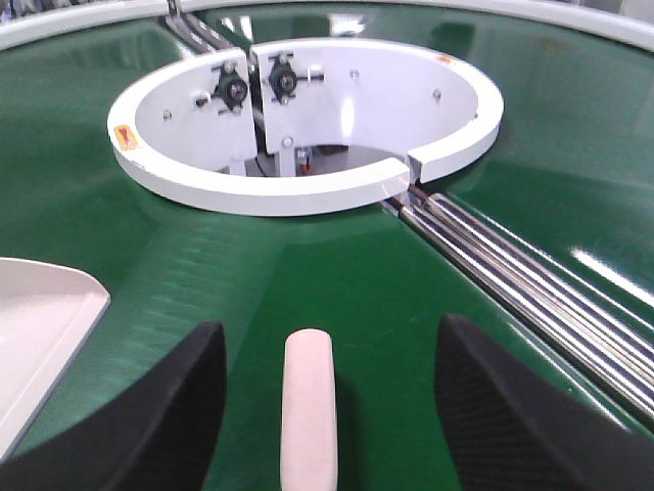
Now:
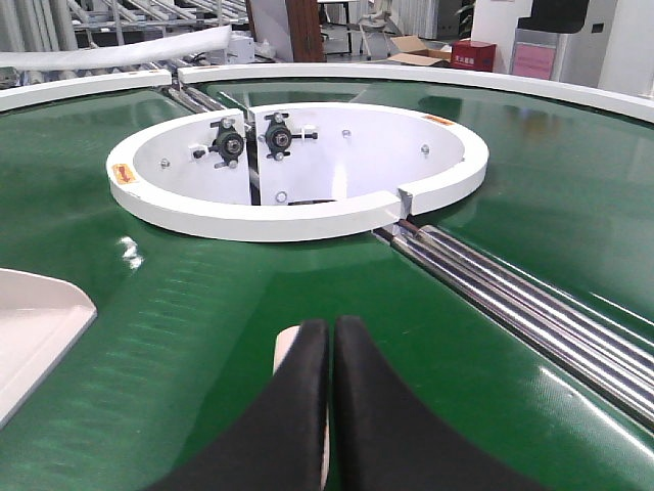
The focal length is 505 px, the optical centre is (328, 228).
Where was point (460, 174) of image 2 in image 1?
[472, 136]
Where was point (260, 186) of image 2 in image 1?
[265, 129]
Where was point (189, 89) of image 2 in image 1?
[188, 18]
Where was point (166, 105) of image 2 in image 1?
[166, 40]
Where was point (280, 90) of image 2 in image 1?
[285, 16]
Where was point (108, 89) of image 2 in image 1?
[105, 22]
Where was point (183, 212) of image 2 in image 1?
[189, 185]
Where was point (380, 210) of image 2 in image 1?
[388, 181]
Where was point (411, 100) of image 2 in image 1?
[423, 30]
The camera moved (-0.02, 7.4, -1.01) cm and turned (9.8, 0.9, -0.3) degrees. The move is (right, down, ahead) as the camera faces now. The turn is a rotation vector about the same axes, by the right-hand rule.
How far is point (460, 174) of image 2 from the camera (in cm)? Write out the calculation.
Same point in image 1: (472, 136)
Lens distortion: small
Corrected for the turn = (472, 136) rotated by (-9.8, -0.9, 0.3) degrees = (461, 224)
Parallax in y = 224 - 174 = 50 px
Pixels from centre = 224 - 228 = -4 px
Depth = (focal length * move down - pixels from centre * move ahead) / parallax = (505 * 7.4 - (-4) * (-1.01)) / 50 = (3737 - 4.04) / 50 = 3732.96 / 50 = 74.7 cm
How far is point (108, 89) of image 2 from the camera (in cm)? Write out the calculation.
Same point in image 1: (105, 22)
Lens distortion: small
Corrected for the turn = (105, 22) rotated by (-9.8, -0.9, 0.3) degrees = (108, 115)
Parallax in y = 115 - 89 = 26 px
Pixels from centre = 115 - 228 = -113 px
Depth = (focal length * move down - pixels from centre * move ahead) / parallax = (505 * 7.4 - (-113) * (-1.01)) / 26 = (3737 - 114.13) / 26 = 3622.87 / 26 = 139.3 cm
